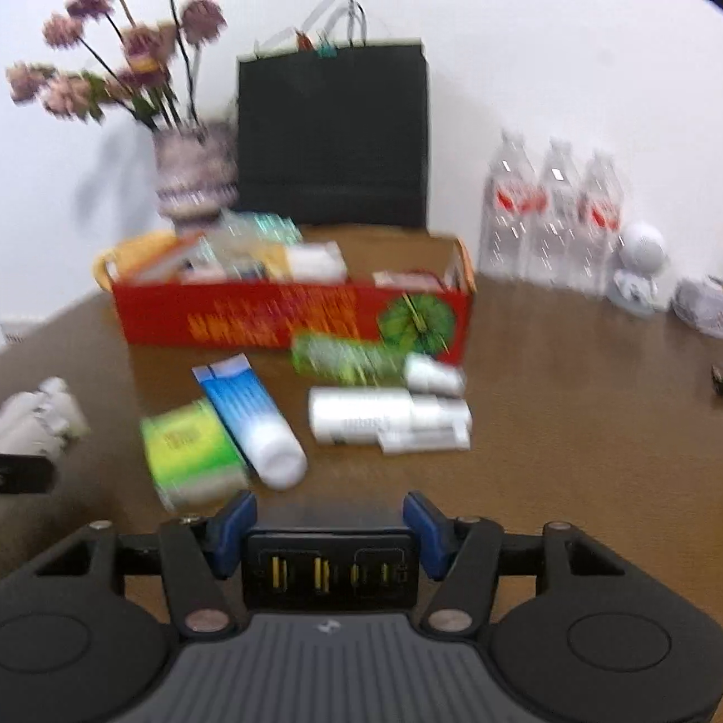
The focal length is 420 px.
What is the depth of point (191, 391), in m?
0.306
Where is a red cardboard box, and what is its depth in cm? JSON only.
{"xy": [274, 322], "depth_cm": 33.2}
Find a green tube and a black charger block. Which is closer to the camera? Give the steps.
Green tube: at (346, 356), depth ≈ 29.7 cm
Black charger block: at (327, 573), depth ≈ 10.0 cm
Comparison: 10.0 < 29.7
Closer: black charger block
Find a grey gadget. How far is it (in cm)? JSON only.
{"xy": [30, 422], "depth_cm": 16.4}
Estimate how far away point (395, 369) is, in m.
0.286
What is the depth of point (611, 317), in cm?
44.5
